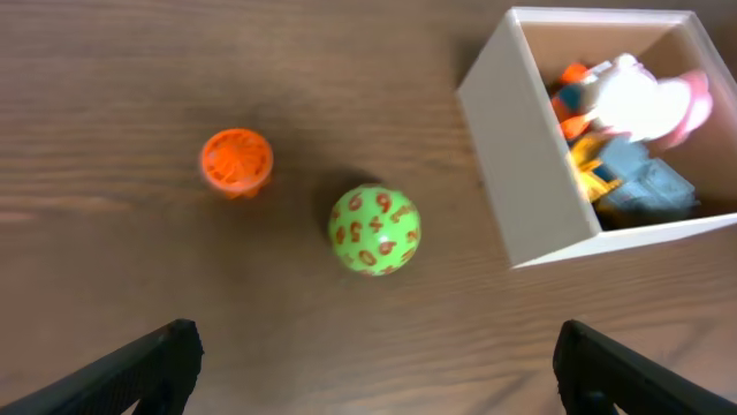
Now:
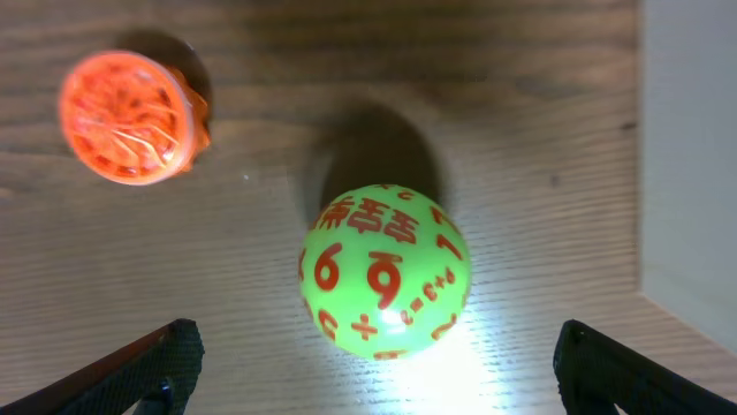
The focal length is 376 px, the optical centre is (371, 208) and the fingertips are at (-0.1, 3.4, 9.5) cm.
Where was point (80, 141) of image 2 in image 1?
[208, 165]
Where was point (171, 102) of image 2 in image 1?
[264, 149]
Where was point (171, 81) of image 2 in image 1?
[264, 141]
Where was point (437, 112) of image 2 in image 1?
[389, 174]
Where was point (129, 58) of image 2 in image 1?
[246, 131]
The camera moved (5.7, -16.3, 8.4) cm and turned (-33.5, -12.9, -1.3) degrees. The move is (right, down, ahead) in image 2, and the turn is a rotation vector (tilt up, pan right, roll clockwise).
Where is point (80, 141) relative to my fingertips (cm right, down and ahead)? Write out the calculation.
Match in image 1: (208, 165)
Lens distortion: small
Corrected for the turn = (208, 165) rotated by (33.5, 12.9, 1.3) degrees = (276, -97)
Disparity in y = -97 − 141 = -238 px
Pixels from centre = -97 − 208 = -305 px
Depth = (focal length × move down − pixels from centre × move ahead) ÷ disparity = (376 × (-16.3) − (-305) × 8.4) ÷ (-238) = (-6128.8 − (-2562)) ÷ (-238) = -3566.8 ÷ (-238) = 15.0 cm
Right of the camera ≈ -11.8 cm
Down from the camera ≈ -2.7 cm
From the fingertips = (right, down, depth) − fingertips = (-11.8, -2.7, 15.0) − (-0.1, 3.4, 9.5) = (-11.7, -6.1, 5.5) cm
Is that point where the fingertips would close? no
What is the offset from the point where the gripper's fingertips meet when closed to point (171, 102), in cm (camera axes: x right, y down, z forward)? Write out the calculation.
Match in image 1: (264, 149)
Lens distortion: small
Corrected for the turn = (264, 149) rotated by (33.5, 12.9, 1.3) degrees = (339, -128)
Disparity in y = -128 − 102 = -230 px
Pixels from centre = -128 − 208 = -336 px
Depth = (focal length × move down − pixels from centre × move ahead) ÷ disparity = (376 × (-16.3) − (-336) × 8.4) ÷ (-230) = (-6128.8 − (-2822.4)) ÷ (-230) = -3306.4 ÷ (-230) = 14.4 cm
Right of the camera = (x − centre x) × depth ÷ focal length = (171 − 371) × 14.4 ÷ 376 = -7.7 cm
Down from the camera = (y − centre y) × depth ÷ focal length = (102 − 208) × 14.4 ÷ 376 = -4.1 cm
From the fingertips = (right, down, depth) − fingertips = (-7.7, -4.1, 14.4) − (-0.1, 3.4, 9.5) = (-7.6, -7.5, 4.9) cm
Is that point where the fingertips would close? no
